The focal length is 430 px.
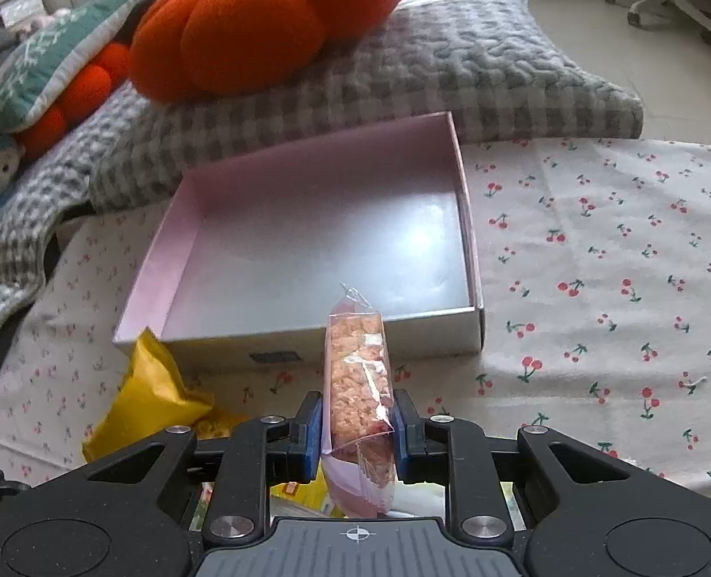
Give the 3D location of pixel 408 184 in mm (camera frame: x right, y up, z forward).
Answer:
(44, 88, 355)

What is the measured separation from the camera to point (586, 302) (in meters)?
0.248

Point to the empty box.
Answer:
(465, 222)

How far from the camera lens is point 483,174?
34.4cm

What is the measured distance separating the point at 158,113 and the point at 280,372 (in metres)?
0.375

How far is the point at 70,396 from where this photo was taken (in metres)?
0.328

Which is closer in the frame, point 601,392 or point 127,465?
point 127,465

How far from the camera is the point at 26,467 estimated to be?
291 mm

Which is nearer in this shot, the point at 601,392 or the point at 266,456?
the point at 266,456

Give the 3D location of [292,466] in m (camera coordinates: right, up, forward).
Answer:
(-0.014, -0.040, 0.090)

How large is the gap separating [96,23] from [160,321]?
0.654m

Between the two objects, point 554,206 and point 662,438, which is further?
point 554,206

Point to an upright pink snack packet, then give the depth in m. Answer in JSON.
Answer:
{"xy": [358, 389], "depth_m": 0.130}

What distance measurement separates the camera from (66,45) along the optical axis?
531 mm

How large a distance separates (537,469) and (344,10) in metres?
0.399

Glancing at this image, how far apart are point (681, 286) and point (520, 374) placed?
0.137 m

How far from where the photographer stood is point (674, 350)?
0.686 feet

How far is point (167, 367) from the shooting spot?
257mm

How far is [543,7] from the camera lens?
1360 millimetres
